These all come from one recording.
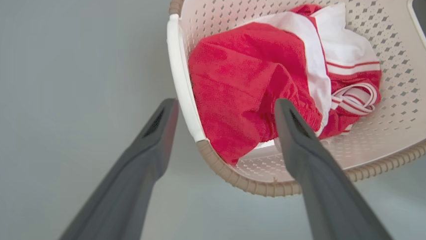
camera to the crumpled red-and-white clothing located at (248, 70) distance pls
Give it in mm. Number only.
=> 267
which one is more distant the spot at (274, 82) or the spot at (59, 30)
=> spot at (59, 30)
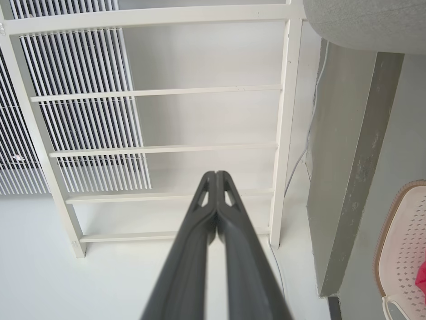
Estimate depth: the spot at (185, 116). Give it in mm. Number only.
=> 1002
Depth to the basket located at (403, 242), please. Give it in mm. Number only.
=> 461
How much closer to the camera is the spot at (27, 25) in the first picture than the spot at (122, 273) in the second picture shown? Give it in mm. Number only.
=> 613
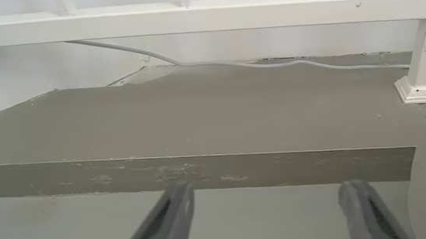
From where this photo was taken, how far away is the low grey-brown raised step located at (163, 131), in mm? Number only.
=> 689
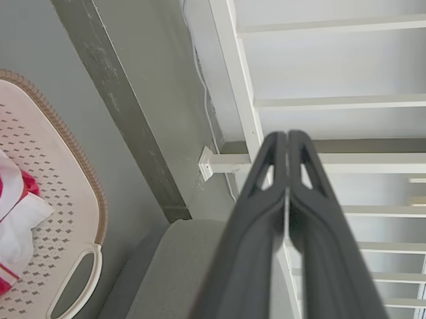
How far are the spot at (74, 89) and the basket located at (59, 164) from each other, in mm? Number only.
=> 224
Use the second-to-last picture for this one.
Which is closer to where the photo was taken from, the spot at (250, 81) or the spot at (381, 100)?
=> spot at (381, 100)
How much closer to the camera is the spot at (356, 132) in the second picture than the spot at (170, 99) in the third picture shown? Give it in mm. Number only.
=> 133
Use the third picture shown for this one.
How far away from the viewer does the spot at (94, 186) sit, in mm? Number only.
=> 676
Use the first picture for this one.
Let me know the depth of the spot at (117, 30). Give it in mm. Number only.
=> 351
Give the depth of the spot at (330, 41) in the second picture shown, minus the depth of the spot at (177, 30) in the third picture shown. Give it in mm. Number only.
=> -262
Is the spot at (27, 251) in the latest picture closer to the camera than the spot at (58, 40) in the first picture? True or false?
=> false
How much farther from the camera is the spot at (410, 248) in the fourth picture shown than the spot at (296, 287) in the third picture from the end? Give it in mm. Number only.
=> 195
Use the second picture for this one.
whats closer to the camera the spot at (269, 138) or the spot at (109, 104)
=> spot at (109, 104)
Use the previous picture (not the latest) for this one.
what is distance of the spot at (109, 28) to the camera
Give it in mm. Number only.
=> 655
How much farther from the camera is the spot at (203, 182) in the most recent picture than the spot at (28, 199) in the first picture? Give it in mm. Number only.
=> 779
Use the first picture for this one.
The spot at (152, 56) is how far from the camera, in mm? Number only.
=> 352
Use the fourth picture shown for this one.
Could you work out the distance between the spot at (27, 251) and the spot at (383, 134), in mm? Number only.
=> 990
